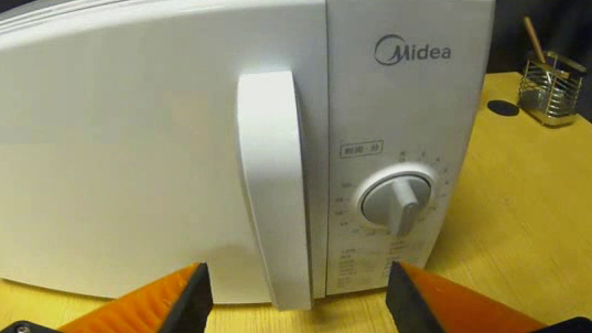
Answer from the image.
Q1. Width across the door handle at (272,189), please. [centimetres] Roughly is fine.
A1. That'd be about 2 centimetres.

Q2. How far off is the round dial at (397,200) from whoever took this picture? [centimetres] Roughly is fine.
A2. It's about 16 centimetres away.

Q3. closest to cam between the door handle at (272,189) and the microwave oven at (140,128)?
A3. Should be the door handle.

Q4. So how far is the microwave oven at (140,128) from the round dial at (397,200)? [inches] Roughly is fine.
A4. My estimate is 5 inches.

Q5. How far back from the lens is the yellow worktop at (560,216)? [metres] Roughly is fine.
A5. Somewhere near 0.29 metres.

